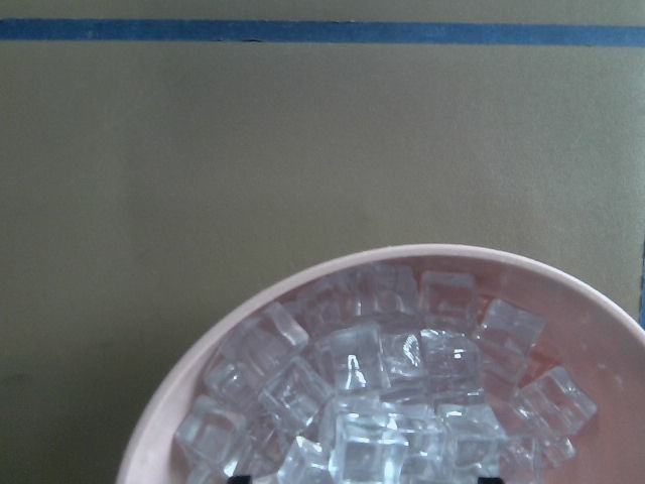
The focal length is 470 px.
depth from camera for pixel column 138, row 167 About 233mm.
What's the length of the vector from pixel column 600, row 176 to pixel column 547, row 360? About 107mm.
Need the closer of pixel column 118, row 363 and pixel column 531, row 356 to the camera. Pixel column 531, row 356 is closest.
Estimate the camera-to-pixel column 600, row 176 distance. Depth: 247mm.
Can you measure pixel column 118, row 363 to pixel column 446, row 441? Best guess: 167mm.
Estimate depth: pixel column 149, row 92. Depth: 229mm.
